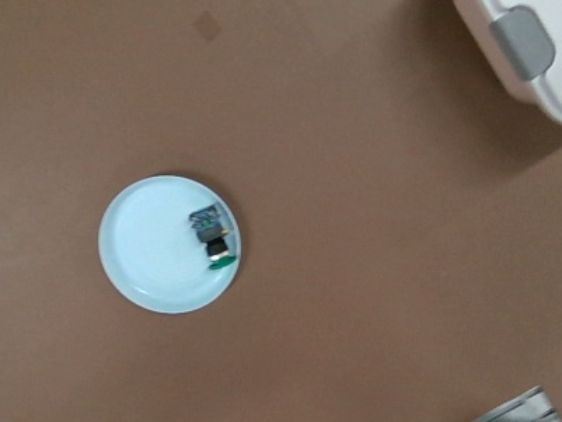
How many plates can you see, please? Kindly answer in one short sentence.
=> There is one plate.
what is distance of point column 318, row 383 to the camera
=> 0.751 meters
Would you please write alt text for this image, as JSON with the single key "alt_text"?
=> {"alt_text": "Overhead view of a light blue plate holding a small blue, black and green object on a brown surface, with other objects partly visible in the right-hand corners."}
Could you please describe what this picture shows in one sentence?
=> A round, pale blue plate with a small dark blue, black and green item near its right edge sits on a plain brown surface, with a white and grey object partly visible at the top right and a silvery one at the bottom right.
